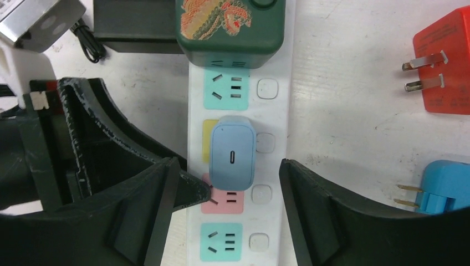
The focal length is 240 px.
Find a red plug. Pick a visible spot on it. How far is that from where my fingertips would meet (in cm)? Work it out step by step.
Where the fingertips would meet: at (228, 162), depth ≈ 14.9 cm
Red plug: at (441, 41), depth ≈ 14.8 cm
Forward = object depth − fingertip depth = 14.8 − 14.9 = -0.1 cm
Right of the fingertips ≈ 13.3 cm
Down from the fingertips ≈ -7.5 cm
Straight-line distance = √(forward² + right² + down²) = √((-0.1)² + 13.3² + (-7.5)²) = 15.3 cm
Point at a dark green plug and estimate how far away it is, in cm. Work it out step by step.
Position in the image: (229, 30)
Edges: (176, 34), (283, 34)
Span in pixels = 283 − 176 = 107 px
Physical span ≈ 5.4 cm
Distance = focal length × physical span ÷ span in pixels = 240 × 5.4 ÷ 107 = 12.1 cm
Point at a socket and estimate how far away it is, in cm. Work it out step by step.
Position in the image: (220, 235)
Edges: (200, 242), (241, 242)
Span in pixels = 241 − 200 = 41 px
Physical span ≈ 3.5 cm
Distance = focal length × physical span ÷ span in pixels = 240 × 3.5 ÷ 41 = 20.5 cm
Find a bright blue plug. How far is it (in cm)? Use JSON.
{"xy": [444, 196], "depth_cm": 17.4}
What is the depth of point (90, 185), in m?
0.141
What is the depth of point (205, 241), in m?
0.204
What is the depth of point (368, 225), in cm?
5.2
